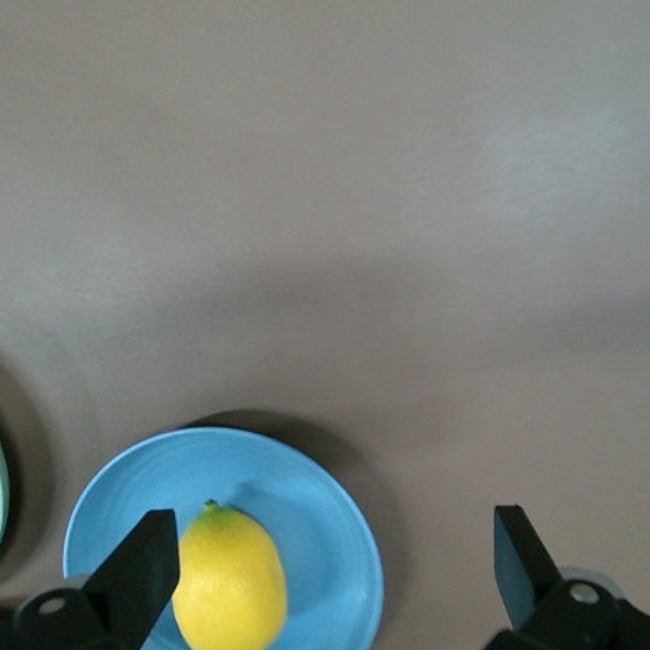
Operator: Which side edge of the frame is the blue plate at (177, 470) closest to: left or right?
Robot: left
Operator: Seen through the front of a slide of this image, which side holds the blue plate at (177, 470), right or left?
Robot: left
